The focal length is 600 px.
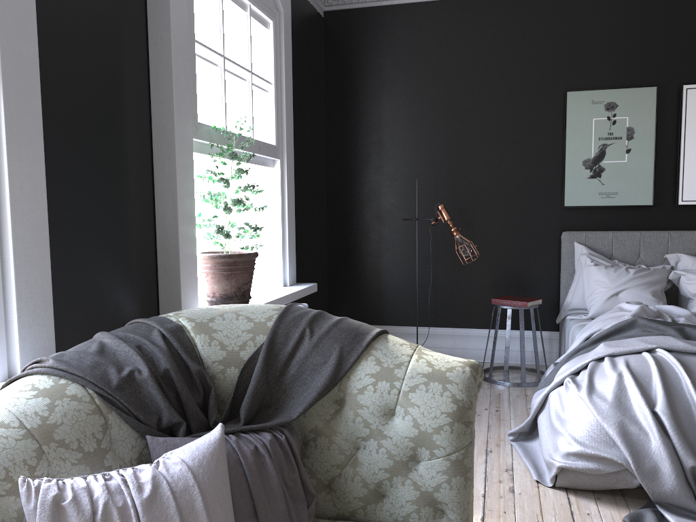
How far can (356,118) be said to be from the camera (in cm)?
611

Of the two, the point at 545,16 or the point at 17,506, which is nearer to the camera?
the point at 17,506

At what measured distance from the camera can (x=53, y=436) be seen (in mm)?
1552

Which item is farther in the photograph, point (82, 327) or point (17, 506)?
point (82, 327)

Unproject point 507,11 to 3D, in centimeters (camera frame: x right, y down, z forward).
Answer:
(150, -245, 566)

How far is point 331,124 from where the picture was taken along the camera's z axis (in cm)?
618

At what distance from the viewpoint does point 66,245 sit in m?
2.53

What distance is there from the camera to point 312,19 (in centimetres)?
573

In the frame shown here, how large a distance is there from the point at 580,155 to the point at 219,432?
4.89 meters

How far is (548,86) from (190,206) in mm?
3881

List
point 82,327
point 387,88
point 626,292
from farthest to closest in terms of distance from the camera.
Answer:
point 387,88 → point 626,292 → point 82,327

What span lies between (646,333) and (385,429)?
2.34m

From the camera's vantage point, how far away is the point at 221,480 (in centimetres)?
158

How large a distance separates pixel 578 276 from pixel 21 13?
4739 mm

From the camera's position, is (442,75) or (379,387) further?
(442,75)

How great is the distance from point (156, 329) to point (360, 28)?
485 centimetres

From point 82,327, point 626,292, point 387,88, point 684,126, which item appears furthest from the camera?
point 387,88

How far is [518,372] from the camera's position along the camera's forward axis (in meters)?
5.60

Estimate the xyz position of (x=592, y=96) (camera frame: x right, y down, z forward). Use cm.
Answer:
(223, -161, 551)

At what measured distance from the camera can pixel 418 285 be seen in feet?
20.1

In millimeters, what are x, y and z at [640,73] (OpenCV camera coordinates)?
(2641, -1799, 5440)

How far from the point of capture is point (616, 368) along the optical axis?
333 cm

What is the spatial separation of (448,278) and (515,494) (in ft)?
10.1
